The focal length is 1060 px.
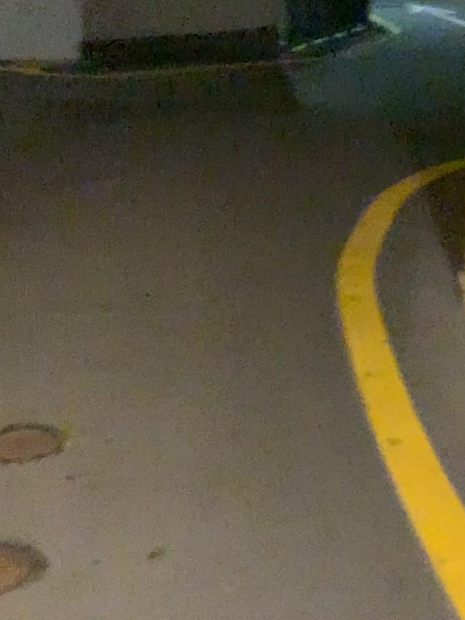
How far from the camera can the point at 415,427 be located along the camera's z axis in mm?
3214

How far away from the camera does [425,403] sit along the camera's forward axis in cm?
338

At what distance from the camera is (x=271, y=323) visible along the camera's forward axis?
4.03 meters

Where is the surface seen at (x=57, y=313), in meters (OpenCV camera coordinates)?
(-0.68, 0.02, 4.15)

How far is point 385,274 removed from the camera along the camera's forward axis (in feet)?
14.9

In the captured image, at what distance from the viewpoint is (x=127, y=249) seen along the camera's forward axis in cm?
488

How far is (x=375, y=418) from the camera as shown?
328 cm

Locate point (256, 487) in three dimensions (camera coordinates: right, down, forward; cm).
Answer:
(7, 49, 289)

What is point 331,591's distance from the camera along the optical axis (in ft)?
7.97

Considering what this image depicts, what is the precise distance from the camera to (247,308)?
4182 mm

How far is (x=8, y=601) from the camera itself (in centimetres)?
239
